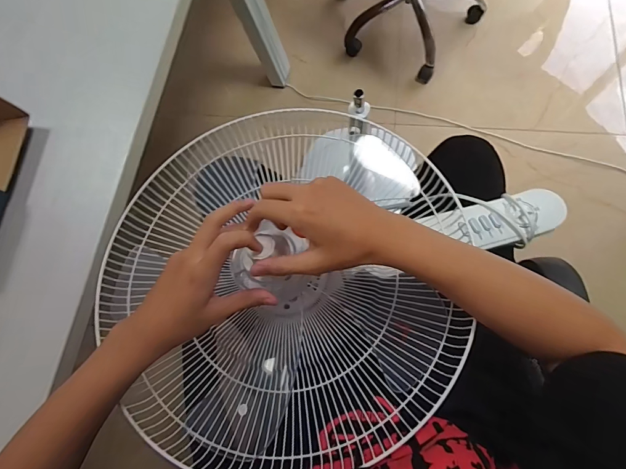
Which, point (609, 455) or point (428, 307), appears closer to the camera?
point (609, 455)

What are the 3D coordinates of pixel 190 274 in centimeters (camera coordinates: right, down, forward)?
(-11.5, 3.8, 34.6)

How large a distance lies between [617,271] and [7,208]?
1.53 m

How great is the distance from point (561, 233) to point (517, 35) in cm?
83.2

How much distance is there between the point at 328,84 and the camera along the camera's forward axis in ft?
4.74

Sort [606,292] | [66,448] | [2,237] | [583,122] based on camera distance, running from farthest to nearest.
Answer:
1. [583,122]
2. [606,292]
3. [2,237]
4. [66,448]

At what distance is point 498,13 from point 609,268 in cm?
107.3

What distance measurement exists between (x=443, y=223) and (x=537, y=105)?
121.6 centimetres

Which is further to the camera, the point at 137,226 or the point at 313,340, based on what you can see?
the point at 137,226

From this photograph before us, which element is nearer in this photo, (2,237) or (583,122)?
(2,237)

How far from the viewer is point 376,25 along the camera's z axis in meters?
1.42

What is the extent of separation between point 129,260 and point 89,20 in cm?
104.3

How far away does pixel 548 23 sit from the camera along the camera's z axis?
1413 mm

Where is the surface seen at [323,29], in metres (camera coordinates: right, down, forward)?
(0.046, -0.871, 1.539)

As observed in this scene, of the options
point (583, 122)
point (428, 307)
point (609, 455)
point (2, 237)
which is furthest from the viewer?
point (583, 122)

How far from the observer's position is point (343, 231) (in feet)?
1.06

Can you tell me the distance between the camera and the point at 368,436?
1.192 ft

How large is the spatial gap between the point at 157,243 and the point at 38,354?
0.21 m

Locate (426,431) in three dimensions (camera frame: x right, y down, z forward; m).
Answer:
(0.109, 0.188, 0.337)

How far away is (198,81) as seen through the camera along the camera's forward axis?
1.49m

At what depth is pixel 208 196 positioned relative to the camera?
0.55 meters

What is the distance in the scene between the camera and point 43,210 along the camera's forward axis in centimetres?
49.8

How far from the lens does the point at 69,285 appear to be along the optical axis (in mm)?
524
